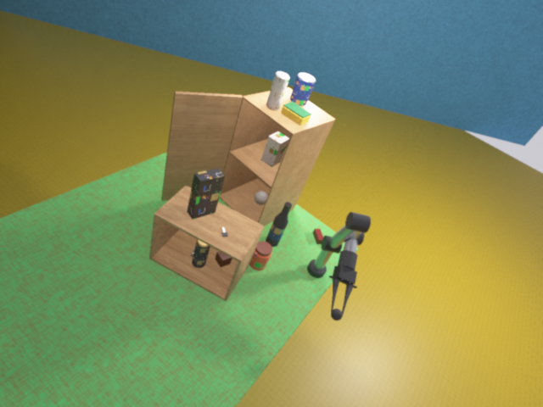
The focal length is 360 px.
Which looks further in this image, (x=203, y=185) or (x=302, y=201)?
(x=302, y=201)

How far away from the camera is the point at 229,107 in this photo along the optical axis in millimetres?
1372

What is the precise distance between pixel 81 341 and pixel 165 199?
2.204ft

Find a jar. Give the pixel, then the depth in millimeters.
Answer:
(260, 256), 1383 millimeters

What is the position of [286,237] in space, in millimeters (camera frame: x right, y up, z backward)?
(68, -156, -1628)

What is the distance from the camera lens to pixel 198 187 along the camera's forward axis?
1121 mm

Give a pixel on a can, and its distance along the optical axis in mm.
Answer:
(277, 91), 1300 mm

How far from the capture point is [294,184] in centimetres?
158.7

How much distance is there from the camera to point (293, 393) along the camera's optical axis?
1.740 m

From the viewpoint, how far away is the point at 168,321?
1.181m

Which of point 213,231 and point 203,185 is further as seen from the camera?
point 213,231

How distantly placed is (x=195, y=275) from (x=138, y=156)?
1.650 metres

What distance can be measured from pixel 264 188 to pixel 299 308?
2.234ft

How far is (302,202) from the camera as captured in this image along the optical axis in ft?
9.356

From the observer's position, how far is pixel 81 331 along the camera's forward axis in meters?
1.080

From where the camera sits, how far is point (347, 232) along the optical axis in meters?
1.262

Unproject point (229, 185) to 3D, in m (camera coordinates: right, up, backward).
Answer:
(-0.201, 0.087, -1.710)

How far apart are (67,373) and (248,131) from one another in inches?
41.70

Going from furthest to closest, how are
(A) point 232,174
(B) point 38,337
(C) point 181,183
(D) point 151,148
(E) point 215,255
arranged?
(D) point 151,148 > (A) point 232,174 > (C) point 181,183 > (E) point 215,255 > (B) point 38,337
